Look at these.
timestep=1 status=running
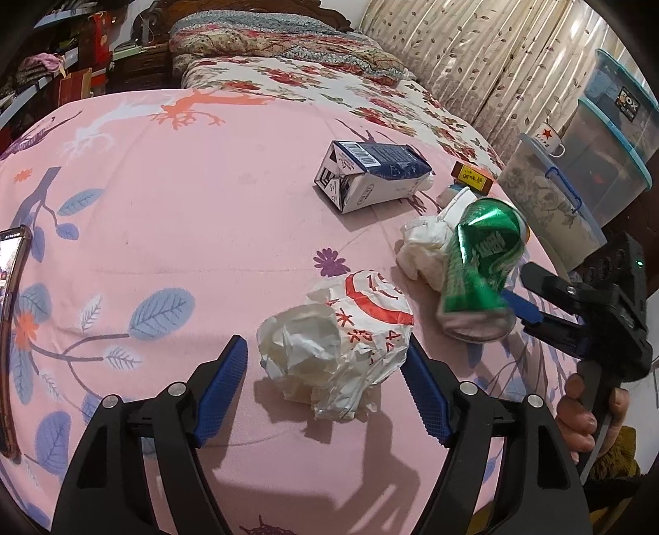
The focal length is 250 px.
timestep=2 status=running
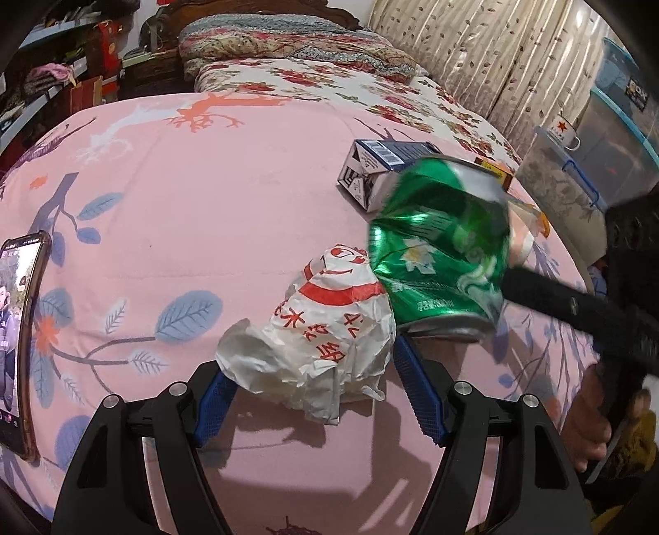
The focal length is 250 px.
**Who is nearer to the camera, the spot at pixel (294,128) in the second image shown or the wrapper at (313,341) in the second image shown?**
wrapper at (313,341) in the second image shown

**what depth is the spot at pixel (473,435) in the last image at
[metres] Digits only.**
0.051

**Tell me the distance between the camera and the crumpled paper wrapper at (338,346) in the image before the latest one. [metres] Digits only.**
0.084

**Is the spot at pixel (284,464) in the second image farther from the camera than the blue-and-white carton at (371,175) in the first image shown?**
No.

